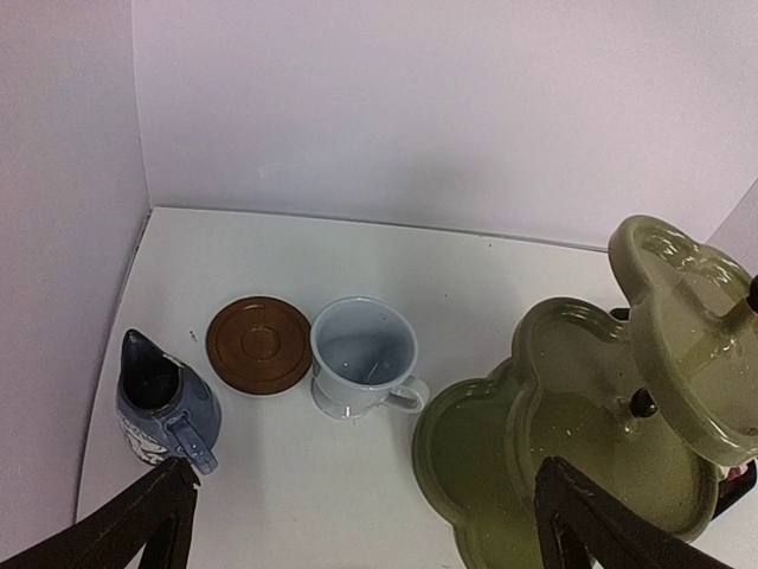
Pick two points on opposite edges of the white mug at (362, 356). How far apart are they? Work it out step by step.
Actual size: about 8.4 cm
Edge pixels: (313, 362), (417, 350)
Size in the image = sqrt((417 - 313)^2 + (362 - 350)^2) = 105 px
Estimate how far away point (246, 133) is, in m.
0.452
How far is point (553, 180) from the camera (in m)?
0.550
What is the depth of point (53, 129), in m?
0.225
